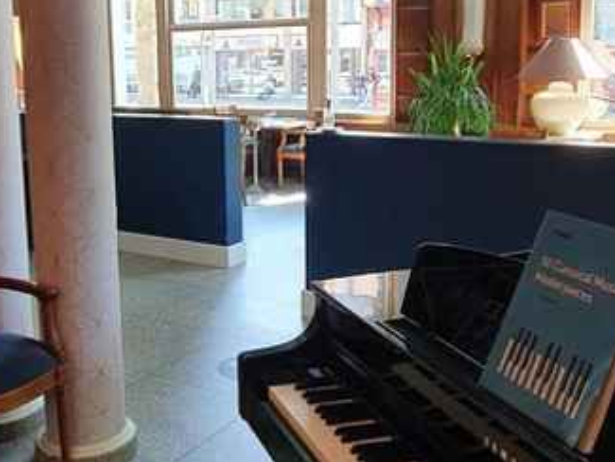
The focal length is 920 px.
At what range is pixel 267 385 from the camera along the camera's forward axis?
211 cm

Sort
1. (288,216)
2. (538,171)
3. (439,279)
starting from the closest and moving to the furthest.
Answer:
(439,279), (538,171), (288,216)

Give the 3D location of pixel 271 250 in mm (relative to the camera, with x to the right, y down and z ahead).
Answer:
(-253, 138, 6390)

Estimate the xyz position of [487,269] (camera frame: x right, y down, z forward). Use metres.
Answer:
(0.38, 0.08, 1.99)

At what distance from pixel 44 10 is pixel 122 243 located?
12.3ft

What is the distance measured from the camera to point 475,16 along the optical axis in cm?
820

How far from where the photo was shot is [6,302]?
123 inches

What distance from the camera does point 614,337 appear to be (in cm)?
139

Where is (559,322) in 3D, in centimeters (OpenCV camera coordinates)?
(41, 15, 152)

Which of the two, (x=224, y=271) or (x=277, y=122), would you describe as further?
(x=277, y=122)

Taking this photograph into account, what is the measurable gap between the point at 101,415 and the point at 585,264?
197 cm

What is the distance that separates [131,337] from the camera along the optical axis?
440 cm

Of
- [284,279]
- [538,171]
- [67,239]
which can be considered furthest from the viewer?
[284,279]

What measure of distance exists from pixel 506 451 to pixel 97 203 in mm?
1739

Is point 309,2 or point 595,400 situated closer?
point 595,400

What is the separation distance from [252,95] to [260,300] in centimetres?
585

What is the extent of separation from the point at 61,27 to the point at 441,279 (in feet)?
4.52

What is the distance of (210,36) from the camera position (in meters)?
10.6

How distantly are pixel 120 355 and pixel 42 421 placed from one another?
21.5 inches

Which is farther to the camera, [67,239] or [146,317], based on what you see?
[146,317]

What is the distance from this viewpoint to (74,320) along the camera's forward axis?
2.90 m

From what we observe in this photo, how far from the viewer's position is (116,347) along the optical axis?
3013mm

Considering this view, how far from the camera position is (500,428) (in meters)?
1.51
